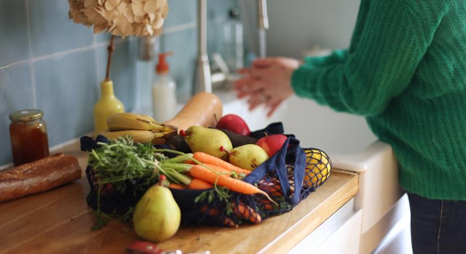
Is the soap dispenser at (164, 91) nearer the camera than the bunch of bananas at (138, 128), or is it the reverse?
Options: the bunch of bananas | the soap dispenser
the bunch of bananas
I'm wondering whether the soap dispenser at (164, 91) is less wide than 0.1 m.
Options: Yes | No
Yes
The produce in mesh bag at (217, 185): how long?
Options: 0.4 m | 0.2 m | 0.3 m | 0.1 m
0.4 m
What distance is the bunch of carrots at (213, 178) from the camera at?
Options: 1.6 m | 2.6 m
1.6 m
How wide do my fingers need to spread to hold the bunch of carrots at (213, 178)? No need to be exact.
0.1 m
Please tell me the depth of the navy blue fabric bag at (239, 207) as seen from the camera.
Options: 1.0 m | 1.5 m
1.5 m
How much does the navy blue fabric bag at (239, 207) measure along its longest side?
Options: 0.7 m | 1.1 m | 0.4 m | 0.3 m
0.4 m
